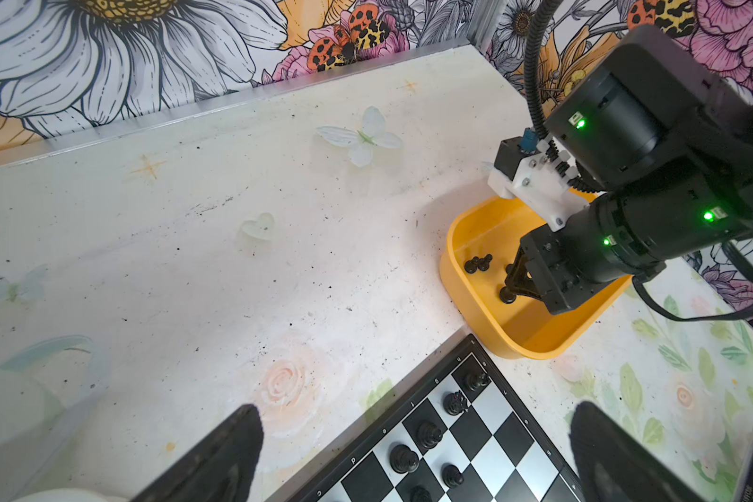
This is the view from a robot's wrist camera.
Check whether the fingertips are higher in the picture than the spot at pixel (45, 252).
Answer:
no
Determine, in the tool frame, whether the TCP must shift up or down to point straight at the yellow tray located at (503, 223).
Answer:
down
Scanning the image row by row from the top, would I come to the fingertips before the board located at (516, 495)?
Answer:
yes
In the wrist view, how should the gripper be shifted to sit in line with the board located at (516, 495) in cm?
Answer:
9.0 cm to the right, 23.0 cm down
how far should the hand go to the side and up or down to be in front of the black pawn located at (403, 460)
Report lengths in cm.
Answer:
1.1 cm to the left, 18.6 cm down
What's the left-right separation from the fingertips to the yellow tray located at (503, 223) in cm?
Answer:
12.3 cm to the right
